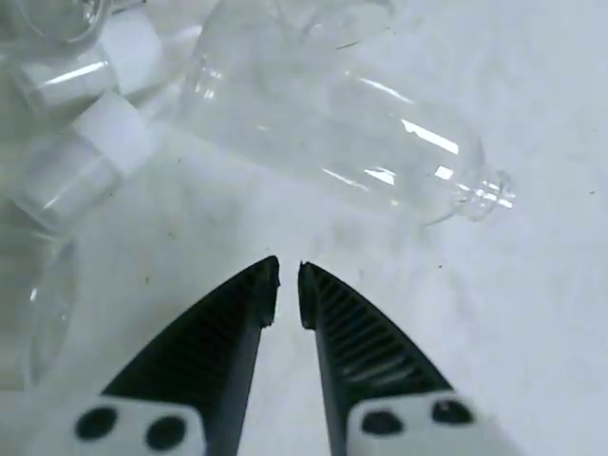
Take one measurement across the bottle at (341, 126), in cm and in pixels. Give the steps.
Physical size ~ 14.4 cm
Opposite edges: (195, 53), (502, 207)
Size in pixels = sqrt((502 - 195)**2 + (207 - 53)**2) = 343 px
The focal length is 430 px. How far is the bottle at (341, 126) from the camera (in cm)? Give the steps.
Depth = focal length * physical size / size in pixels = 430 * 14.4 / 343 = 18.1 cm
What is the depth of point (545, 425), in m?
0.20
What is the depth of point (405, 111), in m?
0.18
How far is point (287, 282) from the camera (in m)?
0.17
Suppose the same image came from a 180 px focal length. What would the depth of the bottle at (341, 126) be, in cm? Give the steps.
Depth = focal length * physical size / size in pixels = 180 * 14.4 / 343 = 7.6 cm
